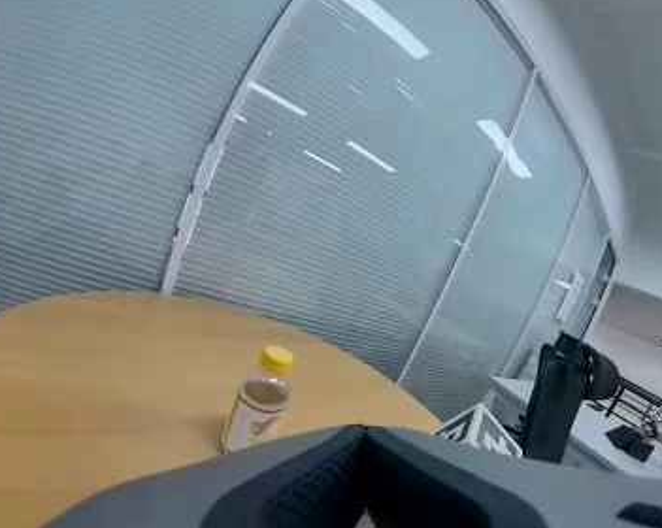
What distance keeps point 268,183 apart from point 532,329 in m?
2.151

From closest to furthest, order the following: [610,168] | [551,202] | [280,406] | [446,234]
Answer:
[280,406], [446,234], [551,202], [610,168]

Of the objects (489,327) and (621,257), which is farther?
(621,257)

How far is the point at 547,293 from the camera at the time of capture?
180.3cm

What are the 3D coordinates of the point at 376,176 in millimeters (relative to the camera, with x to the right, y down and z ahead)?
(160, -322, 1012)

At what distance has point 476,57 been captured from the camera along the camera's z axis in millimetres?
1023

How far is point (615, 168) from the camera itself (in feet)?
6.101

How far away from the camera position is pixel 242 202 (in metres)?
0.867

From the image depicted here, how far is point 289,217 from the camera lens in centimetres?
93.6

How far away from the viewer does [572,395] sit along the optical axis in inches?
25.95

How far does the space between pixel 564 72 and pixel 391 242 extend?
1.675m

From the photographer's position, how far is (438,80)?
0.993m

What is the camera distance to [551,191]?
148.5 cm

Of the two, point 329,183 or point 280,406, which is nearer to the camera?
point 280,406

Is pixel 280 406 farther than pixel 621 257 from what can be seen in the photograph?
No

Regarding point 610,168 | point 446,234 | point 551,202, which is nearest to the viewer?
point 446,234

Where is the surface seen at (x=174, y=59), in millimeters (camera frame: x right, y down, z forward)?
(-443, -570, 671)

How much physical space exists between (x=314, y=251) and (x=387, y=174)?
396 mm

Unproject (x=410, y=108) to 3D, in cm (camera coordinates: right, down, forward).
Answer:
(28.5, -59.3, 98.6)

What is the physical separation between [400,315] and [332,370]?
591mm

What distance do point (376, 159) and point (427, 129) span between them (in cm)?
26.6

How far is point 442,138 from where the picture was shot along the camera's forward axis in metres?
1.074

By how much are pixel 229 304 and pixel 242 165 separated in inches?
17.56
